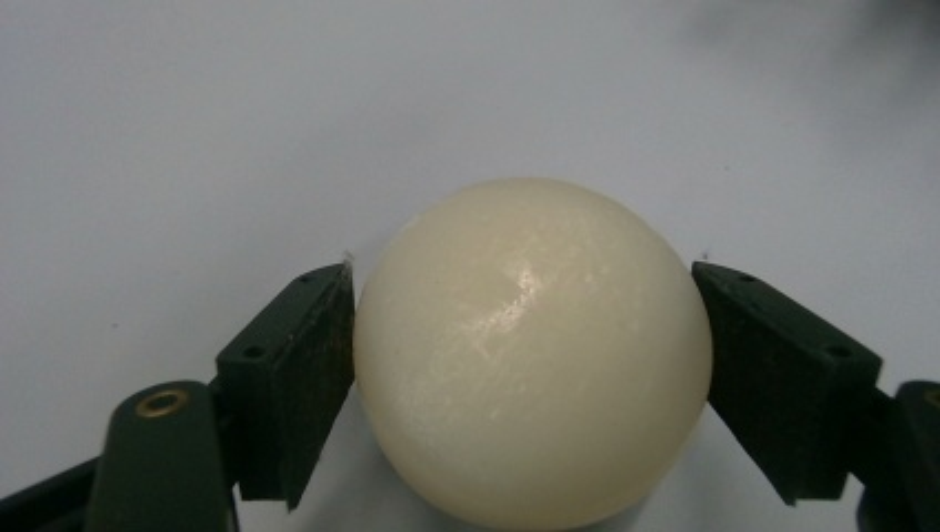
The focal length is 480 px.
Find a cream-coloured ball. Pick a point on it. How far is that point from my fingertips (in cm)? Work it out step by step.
Where the fingertips would meet: pixel (511, 298), depth: about 11.4 cm
Cream-coloured ball: pixel (533, 335), depth: about 7.3 cm
Ahead = object depth - fingertip depth = 7.3 - 11.4 = -4.1 cm
Right of the fingertips: about 0.0 cm
Down from the fingertips: about 0.3 cm
Distance = sqrt(ahead^2 + right^2 + down^2) = sqrt((-4.1)^2 + 0.0^2 + 0.3^2) = 4.1 cm
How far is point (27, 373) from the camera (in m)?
0.114
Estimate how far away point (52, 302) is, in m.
0.122
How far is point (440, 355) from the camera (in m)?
0.074
